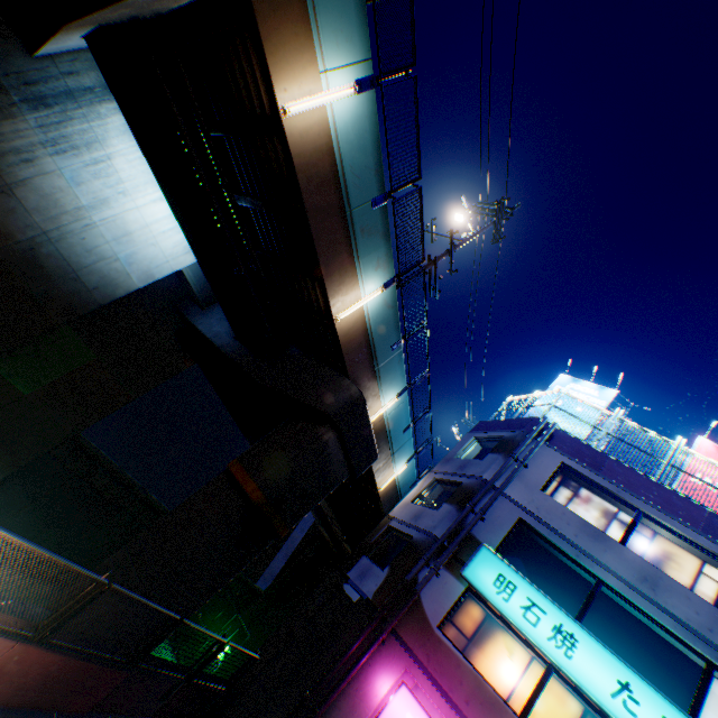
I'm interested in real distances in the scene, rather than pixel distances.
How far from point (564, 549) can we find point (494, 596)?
290 centimetres

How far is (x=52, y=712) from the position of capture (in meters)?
6.55

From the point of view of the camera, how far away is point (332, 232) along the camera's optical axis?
29.8ft

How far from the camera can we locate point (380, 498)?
704 inches

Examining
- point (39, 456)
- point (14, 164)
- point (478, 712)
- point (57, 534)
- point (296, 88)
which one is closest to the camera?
point (296, 88)

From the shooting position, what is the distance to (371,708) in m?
9.84

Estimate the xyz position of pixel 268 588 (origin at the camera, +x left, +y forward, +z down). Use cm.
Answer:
(881, 3503, 2239)

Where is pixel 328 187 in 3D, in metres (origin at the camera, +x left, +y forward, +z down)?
(0.73, 8.44, -4.02)

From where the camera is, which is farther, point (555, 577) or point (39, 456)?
point (39, 456)

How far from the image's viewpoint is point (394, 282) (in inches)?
448

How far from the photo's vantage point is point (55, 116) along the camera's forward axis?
1109 centimetres

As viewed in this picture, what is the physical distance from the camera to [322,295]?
35.8 feet

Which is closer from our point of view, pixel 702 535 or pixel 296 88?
pixel 296 88

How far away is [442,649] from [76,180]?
18810 mm

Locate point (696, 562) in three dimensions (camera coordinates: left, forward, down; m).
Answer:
(-10.83, 11.53, 6.54)

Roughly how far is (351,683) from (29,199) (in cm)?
1777

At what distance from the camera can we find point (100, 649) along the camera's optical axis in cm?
667

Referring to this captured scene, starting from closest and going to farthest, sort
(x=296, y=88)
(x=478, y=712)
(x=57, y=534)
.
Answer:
(x=296, y=88), (x=478, y=712), (x=57, y=534)

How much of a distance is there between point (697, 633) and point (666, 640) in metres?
0.85

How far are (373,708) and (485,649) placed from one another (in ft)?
12.0

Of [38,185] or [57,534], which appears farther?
[57,534]

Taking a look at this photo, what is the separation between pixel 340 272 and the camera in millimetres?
9797

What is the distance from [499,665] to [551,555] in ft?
12.5
